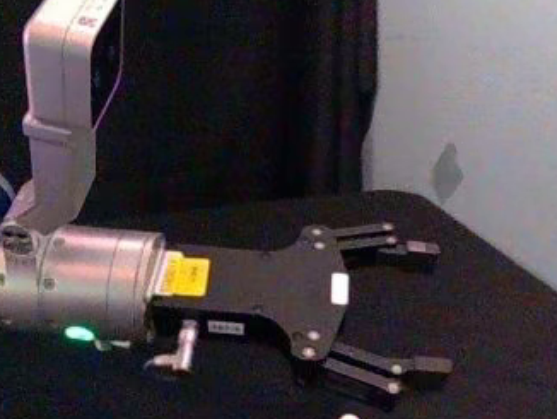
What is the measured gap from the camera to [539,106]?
60.2 cm

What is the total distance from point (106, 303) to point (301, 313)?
93 millimetres

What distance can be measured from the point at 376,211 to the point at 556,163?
0.244 metres

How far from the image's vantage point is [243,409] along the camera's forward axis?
1.488 feet

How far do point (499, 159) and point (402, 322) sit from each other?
21.8cm

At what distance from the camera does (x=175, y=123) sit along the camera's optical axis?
90.9 centimetres

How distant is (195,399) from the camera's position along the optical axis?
0.464 meters

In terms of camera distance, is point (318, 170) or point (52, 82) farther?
point (318, 170)

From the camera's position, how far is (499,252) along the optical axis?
0.671 m

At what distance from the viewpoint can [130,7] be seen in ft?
2.768

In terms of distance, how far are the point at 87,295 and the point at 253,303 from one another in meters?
0.078

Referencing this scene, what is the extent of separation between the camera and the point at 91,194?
35.68 inches

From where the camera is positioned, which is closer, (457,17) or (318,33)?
(457,17)

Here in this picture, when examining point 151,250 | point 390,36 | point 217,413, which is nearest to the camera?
point 151,250

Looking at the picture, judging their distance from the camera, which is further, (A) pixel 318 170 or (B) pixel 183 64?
(A) pixel 318 170

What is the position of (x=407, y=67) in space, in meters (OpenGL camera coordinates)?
(0.161, 0.175, -0.832)

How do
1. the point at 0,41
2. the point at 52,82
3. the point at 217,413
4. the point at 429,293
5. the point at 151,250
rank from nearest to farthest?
the point at 52,82 → the point at 151,250 → the point at 217,413 → the point at 429,293 → the point at 0,41

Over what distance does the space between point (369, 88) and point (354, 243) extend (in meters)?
0.594

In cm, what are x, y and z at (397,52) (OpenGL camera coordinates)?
(15.1, 19.9, -85.3)

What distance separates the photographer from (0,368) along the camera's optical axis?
1.598 ft

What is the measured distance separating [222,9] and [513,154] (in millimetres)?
429

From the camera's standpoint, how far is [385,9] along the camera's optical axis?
869mm

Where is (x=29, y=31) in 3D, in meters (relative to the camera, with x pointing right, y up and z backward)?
(-0.082, 0.059, -0.232)
